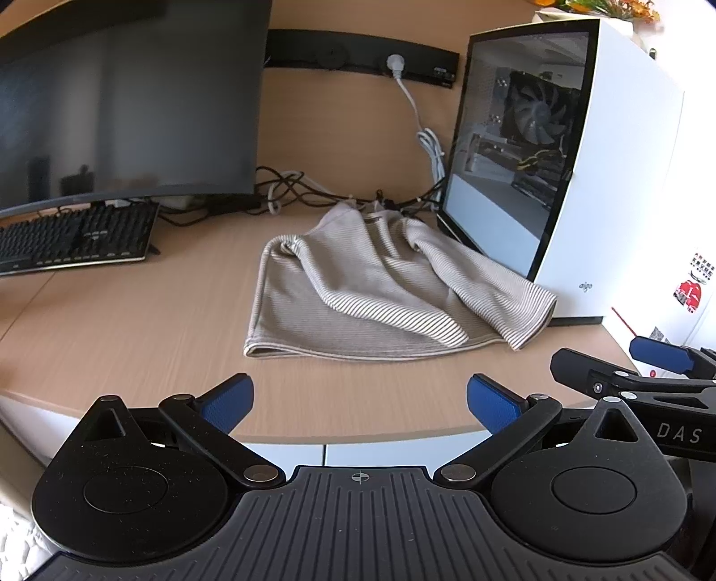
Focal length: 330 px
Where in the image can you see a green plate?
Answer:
No green plate visible.
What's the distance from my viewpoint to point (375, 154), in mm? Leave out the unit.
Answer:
662
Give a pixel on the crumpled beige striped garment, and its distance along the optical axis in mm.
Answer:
(372, 291), 431 mm
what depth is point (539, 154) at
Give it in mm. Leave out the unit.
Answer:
355
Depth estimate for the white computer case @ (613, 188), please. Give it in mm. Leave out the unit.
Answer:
308
